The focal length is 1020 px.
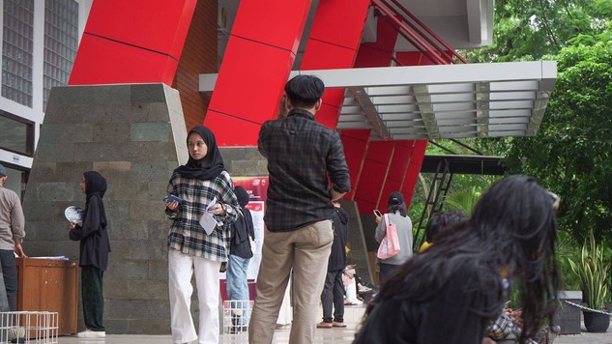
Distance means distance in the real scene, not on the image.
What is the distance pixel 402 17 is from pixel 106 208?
13.5 m

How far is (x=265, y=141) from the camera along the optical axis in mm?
6297

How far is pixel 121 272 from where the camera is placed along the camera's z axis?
11.1 meters

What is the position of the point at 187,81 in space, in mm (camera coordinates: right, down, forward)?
(-2430, -1847, 20767)

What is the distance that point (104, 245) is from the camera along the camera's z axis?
10.6 meters

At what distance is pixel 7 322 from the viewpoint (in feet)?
27.5

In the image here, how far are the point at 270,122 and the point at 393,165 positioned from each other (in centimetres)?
2289

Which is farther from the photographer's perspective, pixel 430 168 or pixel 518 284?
pixel 430 168

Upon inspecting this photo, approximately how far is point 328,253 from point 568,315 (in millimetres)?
8225

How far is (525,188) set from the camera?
96.1 inches

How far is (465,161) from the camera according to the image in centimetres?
3362

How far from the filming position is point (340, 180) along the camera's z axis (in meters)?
6.20

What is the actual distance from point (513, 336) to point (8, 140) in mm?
11639

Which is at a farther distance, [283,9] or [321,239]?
[283,9]

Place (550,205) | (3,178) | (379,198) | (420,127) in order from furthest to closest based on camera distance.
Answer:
(379,198) > (420,127) > (3,178) > (550,205)

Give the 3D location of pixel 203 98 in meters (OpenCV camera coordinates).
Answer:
(-2.22, -1.60, 22.03)

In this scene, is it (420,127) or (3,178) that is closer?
(3,178)

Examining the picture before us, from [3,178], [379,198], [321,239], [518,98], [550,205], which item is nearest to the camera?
[550,205]

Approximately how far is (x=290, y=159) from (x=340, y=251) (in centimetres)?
687

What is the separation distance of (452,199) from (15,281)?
2468cm

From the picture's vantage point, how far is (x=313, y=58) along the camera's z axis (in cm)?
1942

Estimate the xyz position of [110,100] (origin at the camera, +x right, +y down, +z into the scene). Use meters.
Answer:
(-2.19, -0.80, 11.42)

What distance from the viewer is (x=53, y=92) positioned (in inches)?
457
